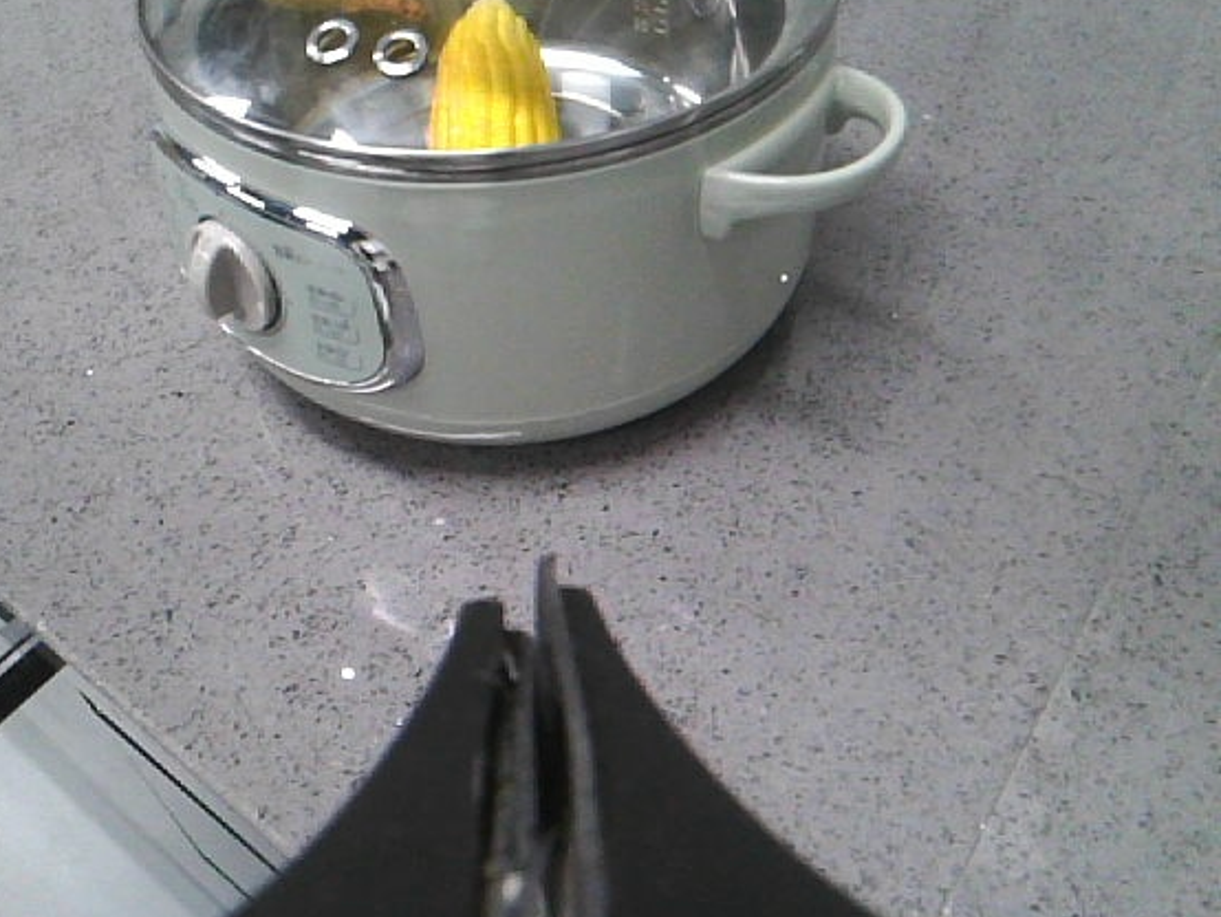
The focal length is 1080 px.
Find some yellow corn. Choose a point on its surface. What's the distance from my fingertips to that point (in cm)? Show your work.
Where the fingertips would meet: at (536, 679), depth ≈ 11.7 cm
Yellow corn: at (488, 80), depth ≈ 41.1 cm
Ahead = object depth - fingertip depth = 41.1 - 11.7 = 29.4 cm
Right of the fingertips ≈ -1.1 cm
Down from the fingertips ≈ -14.6 cm
Total distance = √(ahead² + right² + down²) = √(29.4² + (-1.1)² + (-14.6)²) = 32.8 cm
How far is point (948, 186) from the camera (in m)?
0.499
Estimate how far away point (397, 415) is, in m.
0.370
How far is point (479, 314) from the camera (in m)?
0.330
